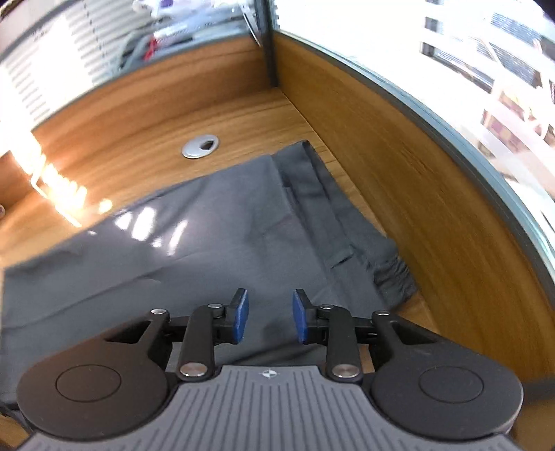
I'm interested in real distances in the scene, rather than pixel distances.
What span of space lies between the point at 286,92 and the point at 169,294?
40.5cm

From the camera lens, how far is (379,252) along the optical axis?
212 mm

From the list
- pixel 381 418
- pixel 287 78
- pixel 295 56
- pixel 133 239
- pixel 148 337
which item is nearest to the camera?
pixel 381 418

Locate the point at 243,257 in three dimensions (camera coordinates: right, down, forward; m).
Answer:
(-0.021, 0.021, 0.215)

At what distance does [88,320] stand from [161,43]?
1.470 feet

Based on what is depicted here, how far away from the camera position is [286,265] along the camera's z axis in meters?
0.204

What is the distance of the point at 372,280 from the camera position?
7.77 inches

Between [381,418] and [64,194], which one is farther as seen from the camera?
[64,194]

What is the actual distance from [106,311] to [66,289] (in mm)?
91

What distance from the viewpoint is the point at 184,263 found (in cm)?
22.2

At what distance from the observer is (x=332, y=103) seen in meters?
0.276

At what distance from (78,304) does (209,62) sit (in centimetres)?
44.3

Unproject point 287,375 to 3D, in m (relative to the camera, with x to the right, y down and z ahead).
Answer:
(0.004, 0.034, 0.055)

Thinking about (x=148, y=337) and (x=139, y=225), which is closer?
(x=148, y=337)

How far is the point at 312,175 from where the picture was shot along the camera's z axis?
0.253 metres

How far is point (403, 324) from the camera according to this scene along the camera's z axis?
7.4 centimetres

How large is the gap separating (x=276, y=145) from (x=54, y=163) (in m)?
0.513

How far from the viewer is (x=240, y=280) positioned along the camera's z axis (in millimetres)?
204

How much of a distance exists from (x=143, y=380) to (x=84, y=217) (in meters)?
0.395

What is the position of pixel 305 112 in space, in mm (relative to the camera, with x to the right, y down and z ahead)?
(58, -191, 378)

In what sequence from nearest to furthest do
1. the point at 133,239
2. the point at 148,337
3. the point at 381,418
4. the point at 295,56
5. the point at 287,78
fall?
the point at 381,418
the point at 148,337
the point at 133,239
the point at 295,56
the point at 287,78

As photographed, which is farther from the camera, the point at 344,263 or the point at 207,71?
the point at 207,71

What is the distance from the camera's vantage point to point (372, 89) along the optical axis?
0.190 meters
